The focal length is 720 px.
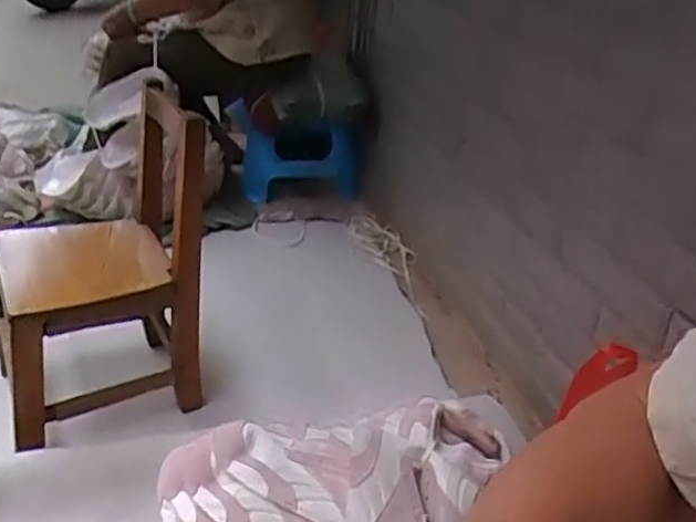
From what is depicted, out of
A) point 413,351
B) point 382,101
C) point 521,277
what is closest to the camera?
point 521,277

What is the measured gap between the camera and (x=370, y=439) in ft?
2.528

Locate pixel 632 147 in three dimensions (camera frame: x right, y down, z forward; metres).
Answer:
(0.280, -0.112, 0.702)

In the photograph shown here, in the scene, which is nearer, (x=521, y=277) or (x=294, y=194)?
(x=521, y=277)

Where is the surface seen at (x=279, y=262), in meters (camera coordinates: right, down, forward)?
(-0.159, 0.004, 1.666)

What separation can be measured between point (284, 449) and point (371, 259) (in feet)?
3.247

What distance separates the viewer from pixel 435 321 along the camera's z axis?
144.2 cm

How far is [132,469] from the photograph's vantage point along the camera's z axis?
1.012 metres

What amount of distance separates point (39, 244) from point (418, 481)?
694mm

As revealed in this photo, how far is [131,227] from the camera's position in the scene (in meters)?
1.246

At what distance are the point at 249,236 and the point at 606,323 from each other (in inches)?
40.15

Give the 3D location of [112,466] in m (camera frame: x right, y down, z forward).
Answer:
(-0.330, 0.287, 1.009)

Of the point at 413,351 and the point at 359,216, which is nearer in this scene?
the point at 413,351

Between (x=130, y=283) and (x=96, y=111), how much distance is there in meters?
0.925

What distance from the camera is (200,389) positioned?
1.197 m

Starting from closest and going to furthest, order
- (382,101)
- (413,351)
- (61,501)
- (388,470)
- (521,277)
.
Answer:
(388,470), (61,501), (521,277), (413,351), (382,101)

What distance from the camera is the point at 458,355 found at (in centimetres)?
137.3

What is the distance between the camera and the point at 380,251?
5.907 ft

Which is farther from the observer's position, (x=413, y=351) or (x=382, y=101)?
(x=382, y=101)

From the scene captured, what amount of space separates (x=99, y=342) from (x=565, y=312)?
0.824m

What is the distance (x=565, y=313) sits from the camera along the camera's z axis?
1084mm

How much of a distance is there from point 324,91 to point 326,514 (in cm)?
141.9

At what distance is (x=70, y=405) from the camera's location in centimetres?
109.3
